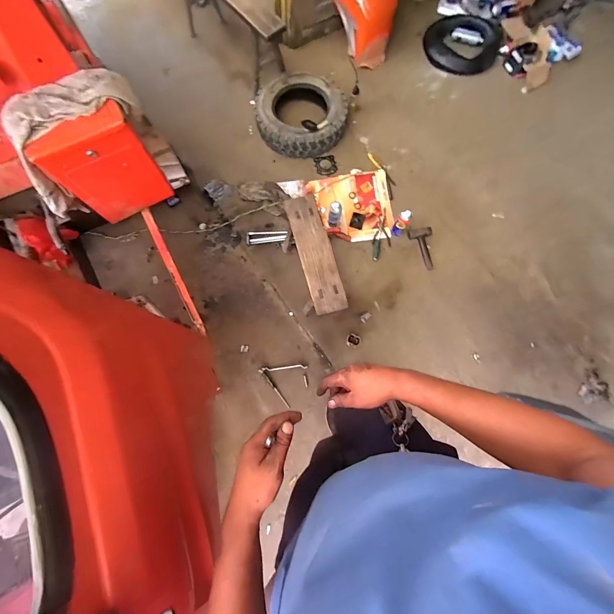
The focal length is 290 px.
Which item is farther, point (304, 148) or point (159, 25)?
point (159, 25)

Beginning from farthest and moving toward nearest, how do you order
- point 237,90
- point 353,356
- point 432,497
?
point 237,90
point 353,356
point 432,497

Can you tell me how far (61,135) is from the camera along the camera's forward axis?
0.793 metres

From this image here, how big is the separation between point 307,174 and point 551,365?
161.8cm

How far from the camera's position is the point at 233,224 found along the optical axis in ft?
5.259

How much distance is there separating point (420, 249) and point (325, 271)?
65.3cm

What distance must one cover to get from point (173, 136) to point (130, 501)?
8.897 ft

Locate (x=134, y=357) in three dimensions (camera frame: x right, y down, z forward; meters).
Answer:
(-0.257, 0.075, 0.435)

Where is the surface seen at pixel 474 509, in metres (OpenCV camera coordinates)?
(0.127, 0.154, 0.223)

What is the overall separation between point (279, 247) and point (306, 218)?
1.043 ft

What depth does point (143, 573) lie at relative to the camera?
0.333 m

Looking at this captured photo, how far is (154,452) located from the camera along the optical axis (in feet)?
1.333

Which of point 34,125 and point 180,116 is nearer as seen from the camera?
point 34,125

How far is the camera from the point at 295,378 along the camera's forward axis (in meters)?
1.404

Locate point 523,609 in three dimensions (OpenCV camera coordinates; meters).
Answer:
(0.113, 0.158, 0.153)

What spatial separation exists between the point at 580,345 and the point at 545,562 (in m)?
1.918

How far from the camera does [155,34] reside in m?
1.902

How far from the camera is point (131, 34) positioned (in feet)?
6.293

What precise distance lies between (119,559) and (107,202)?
105.7 centimetres

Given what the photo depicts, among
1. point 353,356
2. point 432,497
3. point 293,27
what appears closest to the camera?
point 432,497

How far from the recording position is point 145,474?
379 millimetres

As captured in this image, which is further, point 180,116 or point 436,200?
point 180,116

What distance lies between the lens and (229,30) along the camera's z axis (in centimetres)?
206.7
